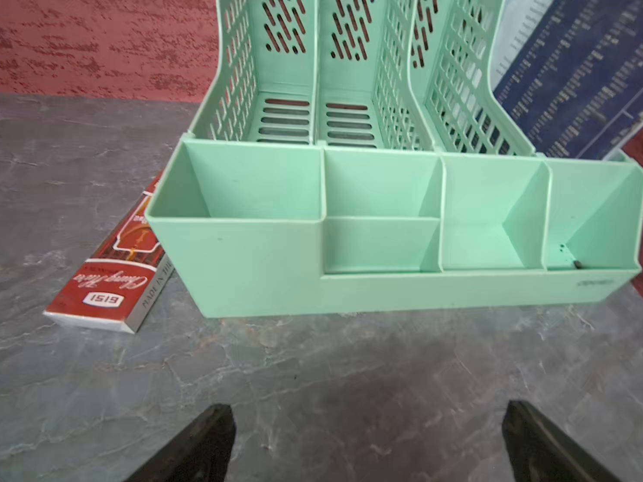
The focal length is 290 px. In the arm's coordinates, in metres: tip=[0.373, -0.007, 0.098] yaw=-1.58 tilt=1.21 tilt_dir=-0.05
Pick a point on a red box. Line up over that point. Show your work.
Red box: pixel (108, 296)
Where the gripper would land: (351, 469)
Offset right in the image ≈ -0.159 m
Offset up in the image ≈ 0.079 m
Image right, in the arm's axes = (cos(yaw), sin(yaw)) = (cos(-1.58), sin(-1.58)) = (-0.009, -1.000)
Image up, in the arm's axes = (-sin(yaw), cos(yaw)) = (1.000, -0.009)
Move = offset right * image right + offset up * image up = -0.159 * (-0.009, -1.000) + 0.079 * (1.000, -0.009) = (0.080, 0.158) m
Goal = tip + move = (0.373, -0.007) + (0.080, 0.158) = (0.453, 0.151) m
Length of the move = sqrt(0.080^2 + 0.158^2) = 0.177 m
Lined up to begin with (within 0.02 m)? 0.177 >= 0.02, so no
